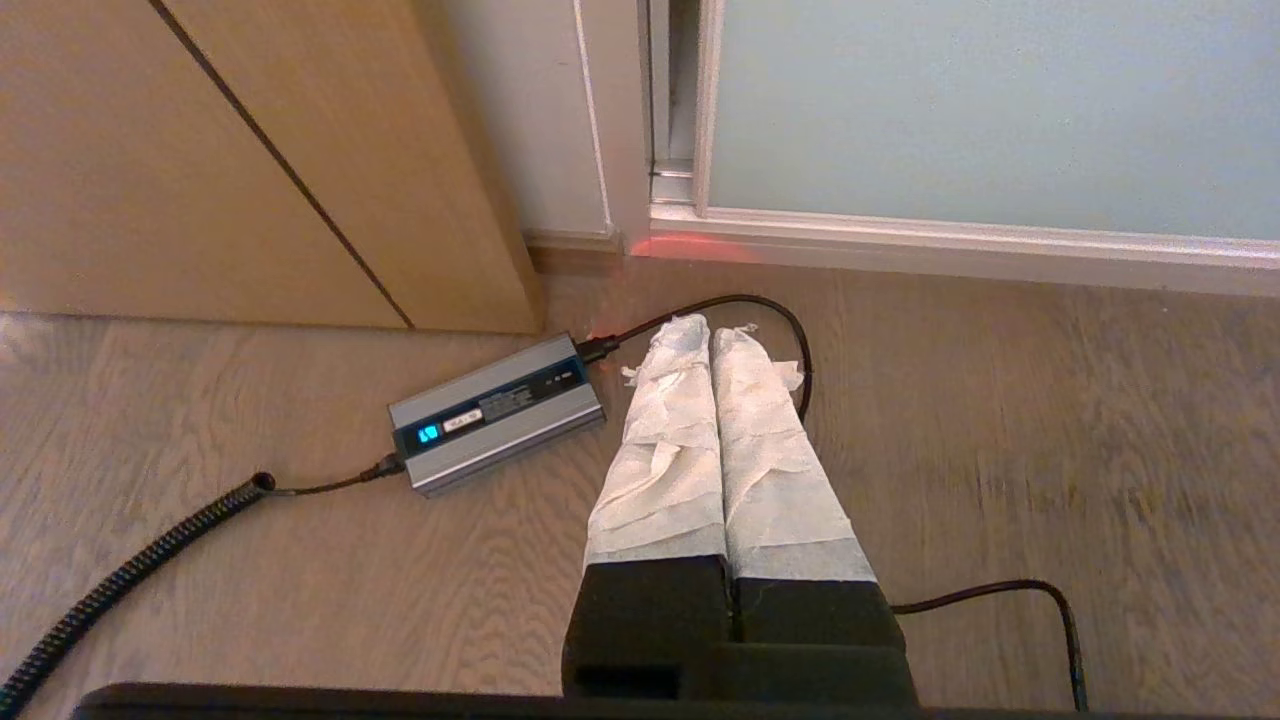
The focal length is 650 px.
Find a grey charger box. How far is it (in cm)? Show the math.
Position in the image: (522, 401)
Opposite edges: (399, 454), (587, 376)
Size in the image = √((587 - 399)² + (454 - 376)²) = 204 px
Physical size ≈ 22.6 cm
Distance = focal length · physical size / size in the image = 650 · 22.6 / 204 = 72.0 cm
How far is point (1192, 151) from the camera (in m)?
0.656
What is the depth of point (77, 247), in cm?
68.6
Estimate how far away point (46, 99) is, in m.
0.497
